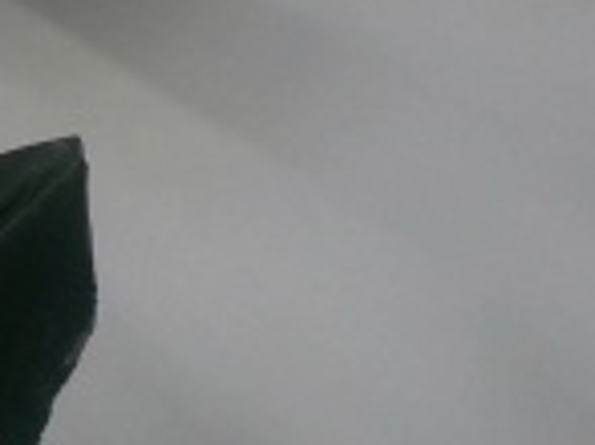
Tell me the distance from the viewpoint to point x=163, y=175.
A. 3.6 inches
B. 9.4 inches
C. 15.1 inches
D. 5.9 inches
Answer:
B. 9.4 inches
Tell me the distance from the viewpoint to point x=74, y=252.
A. 11.3 inches
B. 20.3 inches
C. 6.3 inches
D. 3.5 inches
Answer:
D. 3.5 inches
Tell me the distance from the viewpoint to point x=176, y=74.
A. 10.7 inches
B. 6.8 inches
Answer:
A. 10.7 inches
Tell me the distance from the viewpoint to point x=540, y=394.
A. 34.4 inches
B. 3.5 inches
C. 16.1 inches
D. 7.5 inches
Answer:
D. 7.5 inches
Tell me the distance from the viewpoint to point x=378, y=208.
A. 9.0 inches
B. 15.8 inches
Answer:
A. 9.0 inches
Tell me the distance from the viewpoint to point x=127, y=426.
A. 3.4 inches
B. 34.0 inches
C. 7.3 inches
D. 15.8 inches
Answer:
C. 7.3 inches
Next, the distance between point x=176, y=74 and point x=127, y=426.
A. 18.3 inches
B. 4.8 inches
C. 9.3 inches
Answer:
B. 4.8 inches
